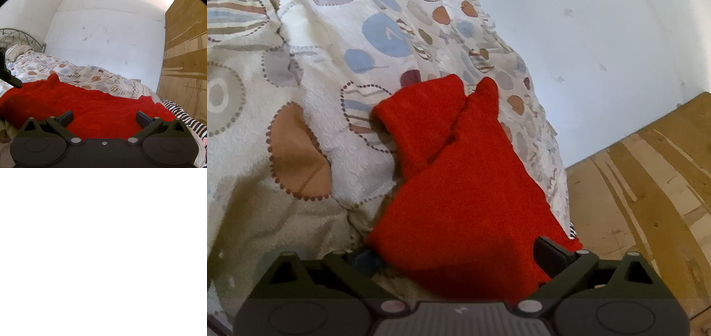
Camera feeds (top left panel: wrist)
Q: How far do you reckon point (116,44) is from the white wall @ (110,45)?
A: 0.11 metres
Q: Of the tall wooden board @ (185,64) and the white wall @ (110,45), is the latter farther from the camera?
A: yes
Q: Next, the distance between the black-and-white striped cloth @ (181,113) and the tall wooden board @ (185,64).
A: 0.67 metres
